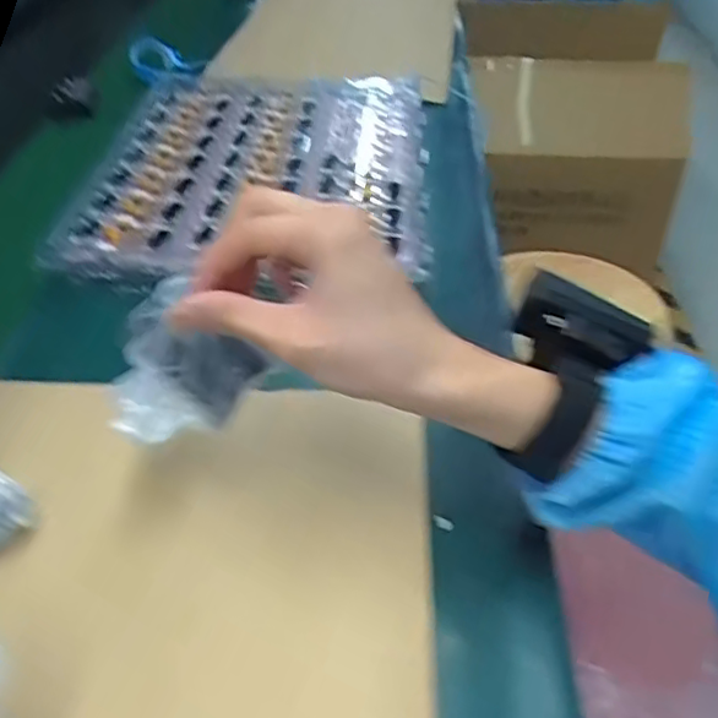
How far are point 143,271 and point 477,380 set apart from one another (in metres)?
0.321

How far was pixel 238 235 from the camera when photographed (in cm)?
32.1

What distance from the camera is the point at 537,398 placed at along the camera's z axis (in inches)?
13.21

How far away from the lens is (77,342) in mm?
558

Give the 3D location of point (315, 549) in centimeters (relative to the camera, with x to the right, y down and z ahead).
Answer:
(-2.5, 11.0, 41.2)

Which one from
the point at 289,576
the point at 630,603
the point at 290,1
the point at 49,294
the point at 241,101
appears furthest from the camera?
the point at 290,1

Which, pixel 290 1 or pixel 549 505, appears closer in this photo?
pixel 549 505

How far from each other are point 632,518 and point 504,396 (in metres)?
0.081

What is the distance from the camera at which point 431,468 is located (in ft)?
1.359

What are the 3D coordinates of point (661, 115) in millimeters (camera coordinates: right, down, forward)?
(515, -414, 1220)

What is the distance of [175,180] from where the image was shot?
0.658 metres

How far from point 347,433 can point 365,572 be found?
0.272 ft

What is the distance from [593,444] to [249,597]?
20.1cm

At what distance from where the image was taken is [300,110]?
0.772 metres

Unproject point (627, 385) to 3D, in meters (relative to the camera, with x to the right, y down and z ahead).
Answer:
(0.132, 0.013, 0.351)

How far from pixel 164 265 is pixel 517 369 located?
324mm

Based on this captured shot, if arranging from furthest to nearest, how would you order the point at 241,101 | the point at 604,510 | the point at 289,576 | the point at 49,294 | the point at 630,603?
the point at 241,101
the point at 630,603
the point at 49,294
the point at 289,576
the point at 604,510

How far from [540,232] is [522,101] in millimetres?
303

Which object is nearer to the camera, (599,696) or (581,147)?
(599,696)

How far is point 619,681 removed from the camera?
2.051 feet

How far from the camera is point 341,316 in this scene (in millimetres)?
321

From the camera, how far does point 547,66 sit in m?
1.139

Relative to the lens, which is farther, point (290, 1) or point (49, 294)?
point (290, 1)
